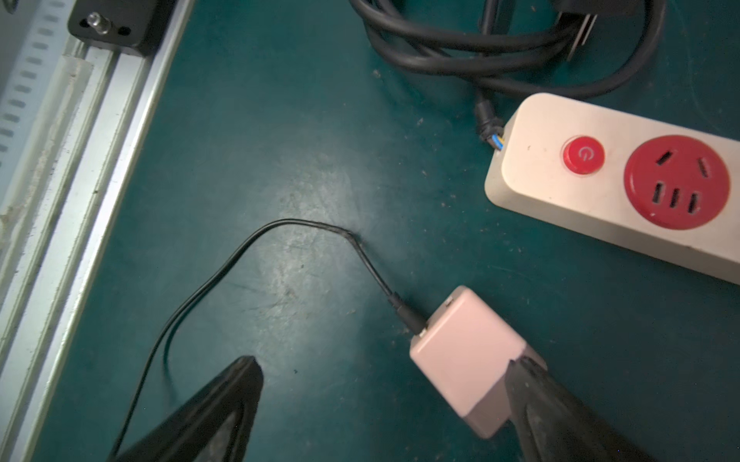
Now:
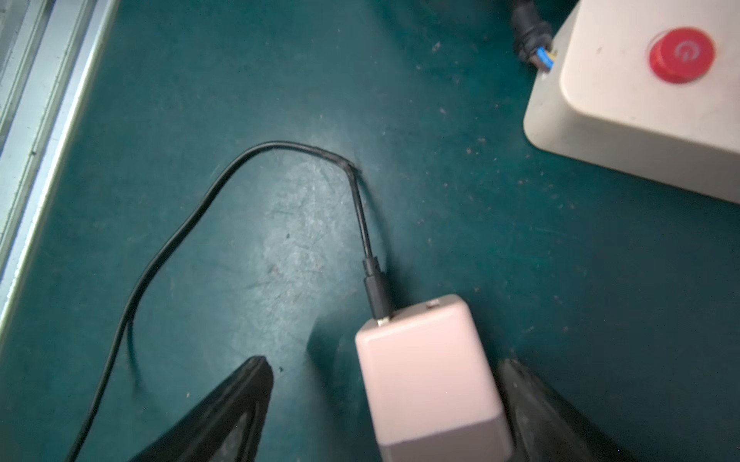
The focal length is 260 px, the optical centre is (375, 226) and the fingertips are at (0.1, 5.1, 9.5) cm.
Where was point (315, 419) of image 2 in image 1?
[321, 410]
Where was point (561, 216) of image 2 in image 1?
[511, 258]
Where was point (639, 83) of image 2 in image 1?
[555, 173]
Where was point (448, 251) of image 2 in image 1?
[426, 283]
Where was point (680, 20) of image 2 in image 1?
[582, 131]
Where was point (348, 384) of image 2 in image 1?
[348, 383]
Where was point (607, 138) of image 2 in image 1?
[537, 207]
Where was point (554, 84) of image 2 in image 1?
[498, 169]
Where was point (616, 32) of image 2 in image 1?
[540, 135]
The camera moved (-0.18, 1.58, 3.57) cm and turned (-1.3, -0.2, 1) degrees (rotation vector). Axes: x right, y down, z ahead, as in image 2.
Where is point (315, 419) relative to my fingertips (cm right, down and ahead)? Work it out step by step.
Same point in image 1: (321, 410)
Lens distortion: small, but non-square pixels can throw off triangulation
Depth ≈ 11.2 cm
Right of the camera ≈ -2.6 cm
Down from the camera ≈ 7.8 cm
From the fingertips = (right, down, depth) − fingertips = (-2.6, 7.8, 11.2) − (0.1, 5.1, 9.5) = (-2.7, 2.7, 1.7) cm
Between the fingers? no
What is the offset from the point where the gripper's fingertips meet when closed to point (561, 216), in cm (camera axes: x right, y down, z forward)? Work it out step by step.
Same point in image 1: (511, 258)
Lens distortion: small
Corrected for the turn = (511, 258) rotated by (1.3, 0.2, -1) degrees = (512, 250)
Shift in x = 512 − 561 = -49 px
Pixels from centre = 512 − 375 = 137 px
Depth = (focal length × move right − pixels from centre × move ahead) / shift = (260 × (-0.18) − 137 × 3.57) / (-49) = (-46.8 − 489.09) / (-49) = -535.89 / (-49) = 10.9 cm
Right of the camera = (x − centre x) × depth / focal length = (561 − 375) × 10.9 / 260 = 7.8 cm
Down from the camera = (y − centre y) × depth / focal length = (216 − 226) × 10.9 / 260 = -0.4 cm
From the fingertips = (right, down, depth) − fingertips = (7.8, -0.4, 10.9) − (0.1, 5.1, 9.5) = (7.7, -5.5, 1.4) cm
Between the fingers? no
